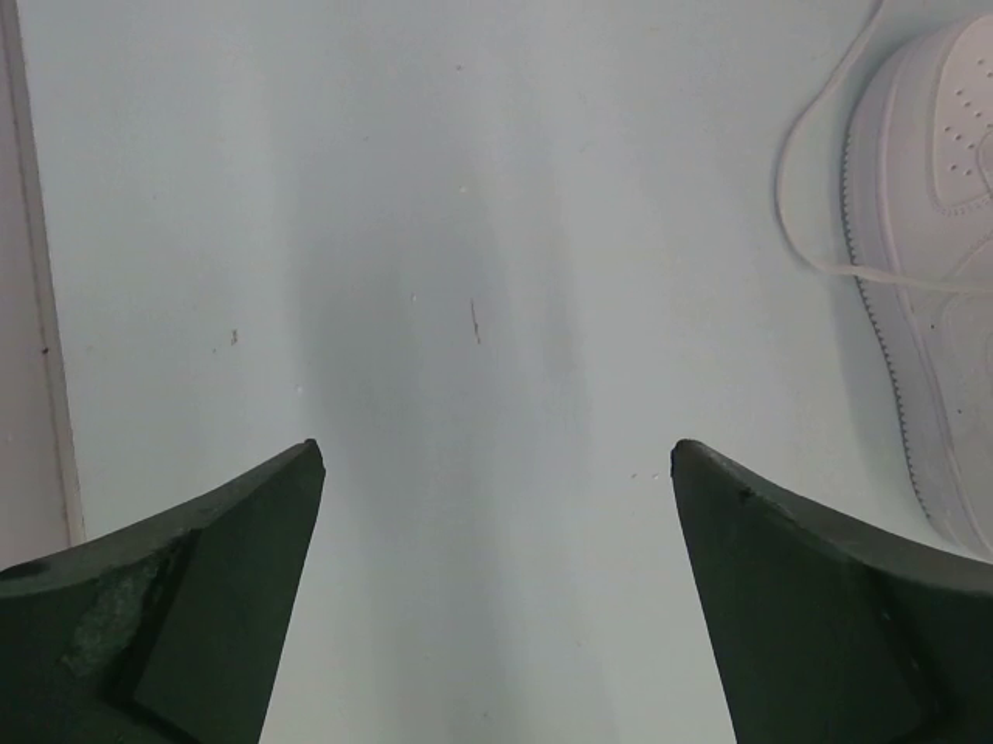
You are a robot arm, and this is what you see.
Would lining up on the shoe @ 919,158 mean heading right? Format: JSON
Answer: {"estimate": true}
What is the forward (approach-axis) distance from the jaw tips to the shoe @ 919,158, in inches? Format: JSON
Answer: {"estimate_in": 7.3}
